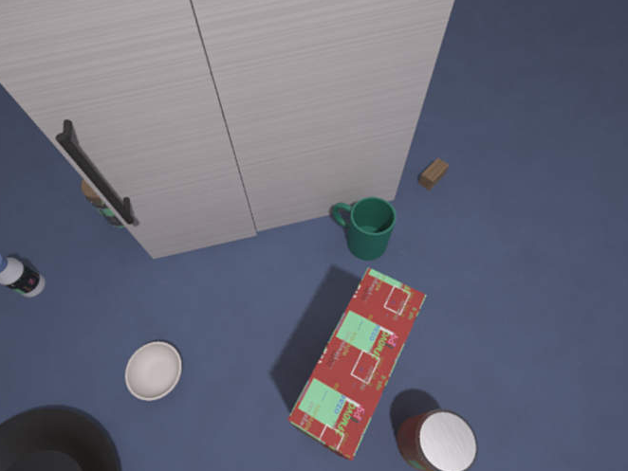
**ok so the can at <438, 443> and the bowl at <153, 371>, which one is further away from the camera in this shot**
bowl

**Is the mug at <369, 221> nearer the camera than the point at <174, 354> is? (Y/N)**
N

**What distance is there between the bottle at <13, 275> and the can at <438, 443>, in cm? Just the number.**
64.2

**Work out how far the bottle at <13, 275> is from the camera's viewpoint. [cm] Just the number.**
58.5

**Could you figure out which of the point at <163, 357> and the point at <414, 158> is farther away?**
point at <414, 158>

